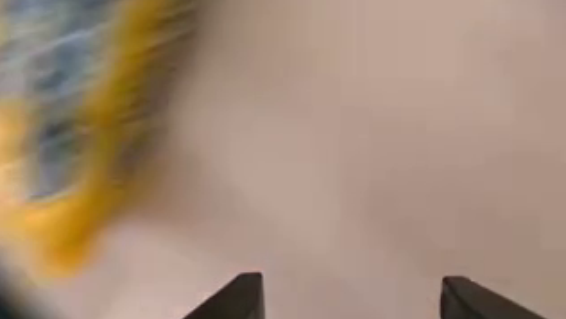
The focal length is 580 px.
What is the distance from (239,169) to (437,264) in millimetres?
64

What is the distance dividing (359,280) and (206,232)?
50 millimetres

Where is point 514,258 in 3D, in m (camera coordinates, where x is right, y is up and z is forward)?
(0.061, -0.026, 0.149)

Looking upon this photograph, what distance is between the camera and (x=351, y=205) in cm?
16.4

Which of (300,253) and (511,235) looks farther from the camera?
(300,253)

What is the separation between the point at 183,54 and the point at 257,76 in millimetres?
24

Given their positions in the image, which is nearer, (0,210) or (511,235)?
(511,235)

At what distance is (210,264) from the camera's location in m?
0.185

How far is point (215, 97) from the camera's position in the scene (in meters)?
0.175

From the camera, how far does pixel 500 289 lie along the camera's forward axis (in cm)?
15.2

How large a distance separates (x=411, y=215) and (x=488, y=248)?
22mm

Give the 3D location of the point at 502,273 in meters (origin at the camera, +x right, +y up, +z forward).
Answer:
(0.058, -0.030, 0.151)

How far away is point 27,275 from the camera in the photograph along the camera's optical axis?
0.216 meters

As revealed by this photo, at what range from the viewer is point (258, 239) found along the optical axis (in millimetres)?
177

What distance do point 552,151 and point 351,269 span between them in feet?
0.206

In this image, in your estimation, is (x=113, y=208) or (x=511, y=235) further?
(x=113, y=208)

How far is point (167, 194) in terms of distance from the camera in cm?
18.7

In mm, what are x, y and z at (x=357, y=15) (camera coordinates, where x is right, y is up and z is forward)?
(20, 38, 156)

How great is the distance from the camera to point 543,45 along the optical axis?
14.0 centimetres

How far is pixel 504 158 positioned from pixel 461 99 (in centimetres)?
1.9

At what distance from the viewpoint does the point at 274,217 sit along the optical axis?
174 mm
